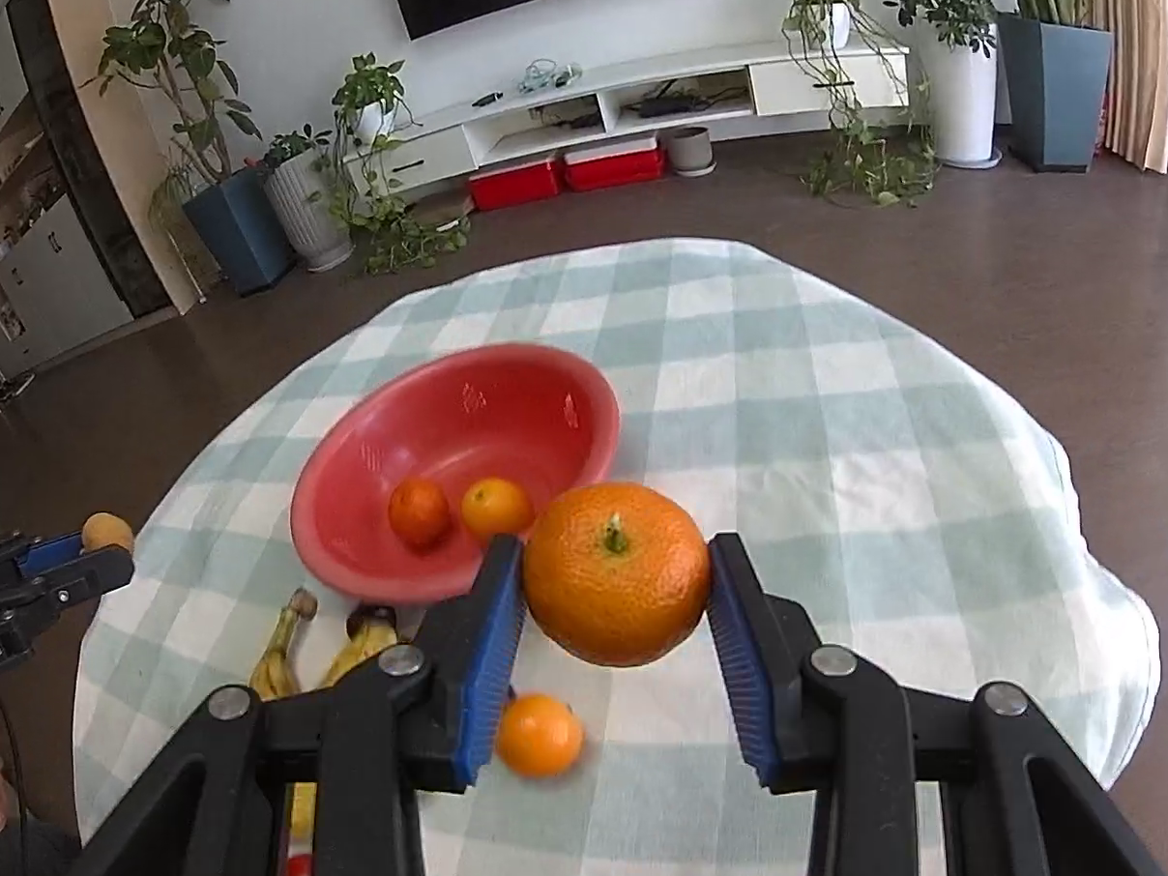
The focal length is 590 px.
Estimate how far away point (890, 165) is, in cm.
158.8
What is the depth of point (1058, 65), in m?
1.26
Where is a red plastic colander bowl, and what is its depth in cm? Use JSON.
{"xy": [533, 415], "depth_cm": 37.5}
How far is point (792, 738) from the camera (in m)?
0.07
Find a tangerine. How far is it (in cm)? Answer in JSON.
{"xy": [613, 576], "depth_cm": 10.3}
